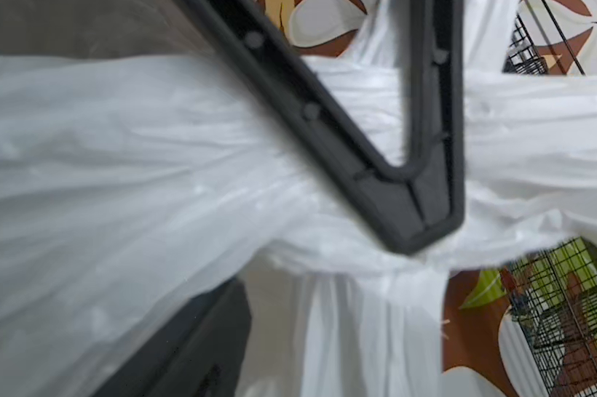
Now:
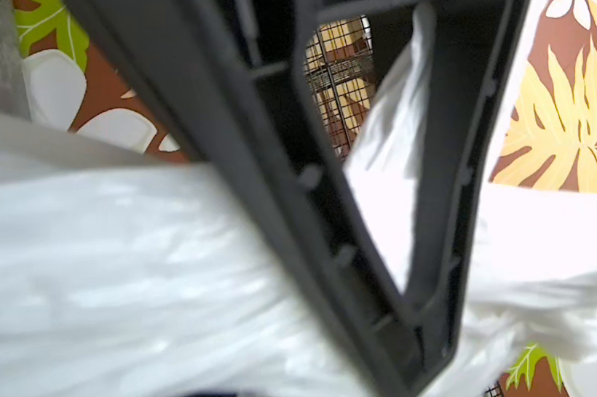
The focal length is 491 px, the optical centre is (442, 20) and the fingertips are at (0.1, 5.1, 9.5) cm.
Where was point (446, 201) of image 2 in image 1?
[419, 77]
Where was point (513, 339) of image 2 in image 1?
[543, 223]
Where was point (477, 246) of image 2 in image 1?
[475, 125]
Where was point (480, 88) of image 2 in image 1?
out of view
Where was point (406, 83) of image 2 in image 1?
out of view
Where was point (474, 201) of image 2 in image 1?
[455, 79]
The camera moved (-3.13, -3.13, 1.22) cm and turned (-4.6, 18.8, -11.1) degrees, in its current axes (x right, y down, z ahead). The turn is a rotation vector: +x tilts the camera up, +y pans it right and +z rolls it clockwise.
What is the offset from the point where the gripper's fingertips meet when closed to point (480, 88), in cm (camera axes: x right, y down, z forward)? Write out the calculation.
Match in image 1: out of view, so can't triangulate
Depth ≈ 7.9 cm
Right of the camera = (x - centre x) · depth / focal length = (480 - 442) · 7.9 / 491 = 0.6 cm
Down from the camera = (y - centre y) · depth / focal length = (88 - 20) · 7.9 / 491 = 1.1 cm
Offset = (right, down, depth) - fingertips = (0.6, 1.1, 7.9) - (0.1, 5.1, 9.5) = (0.5, -4.0, -1.6) cm
Would the fingertips close on that exact spot? no
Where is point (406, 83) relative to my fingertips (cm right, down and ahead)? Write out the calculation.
Match in image 1: out of view, so can't triangulate
Depth ≈ 8.7 cm
Right of the camera = (x - centre x) · depth / focal length = (406 - 442) · 8.7 / 491 = -0.6 cm
Down from the camera = (y - centre y) · depth / focal length = (83 - 20) · 8.7 / 491 = 1.1 cm
Offset = (right, down, depth) - fingertips = (-0.6, 1.1, 8.7) - (0.1, 5.1, 9.5) = (-0.7, -4.0, -0.8) cm
Would the fingertips close on that exact spot? no
